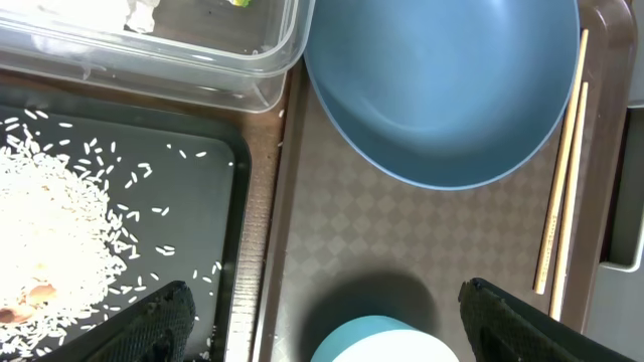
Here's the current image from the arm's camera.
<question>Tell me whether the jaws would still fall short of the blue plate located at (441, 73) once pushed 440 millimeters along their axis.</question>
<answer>No.</answer>
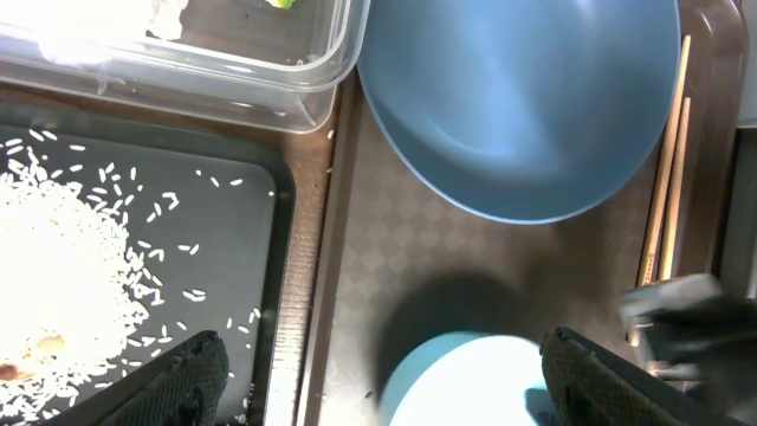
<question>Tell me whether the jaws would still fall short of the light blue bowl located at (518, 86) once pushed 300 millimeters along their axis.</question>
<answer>No.</answer>
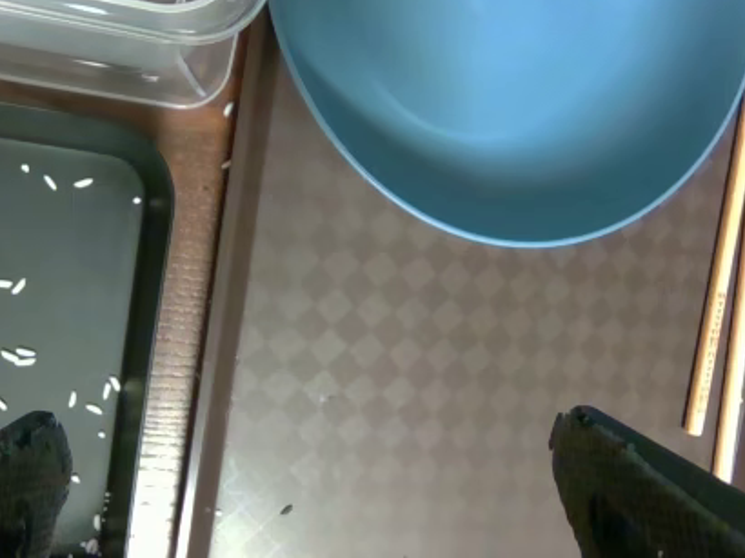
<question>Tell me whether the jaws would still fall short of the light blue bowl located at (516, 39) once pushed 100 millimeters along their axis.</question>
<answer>Yes.</answer>
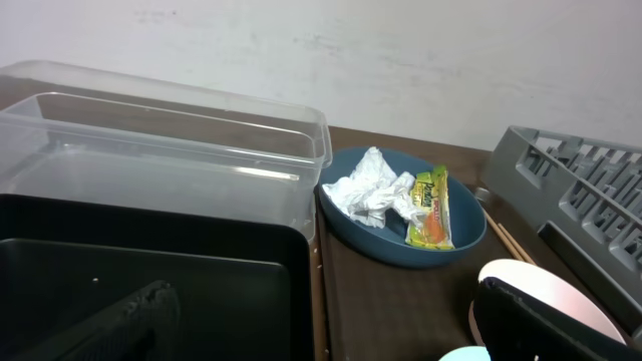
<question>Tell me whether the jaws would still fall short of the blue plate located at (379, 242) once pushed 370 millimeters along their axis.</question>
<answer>No.</answer>
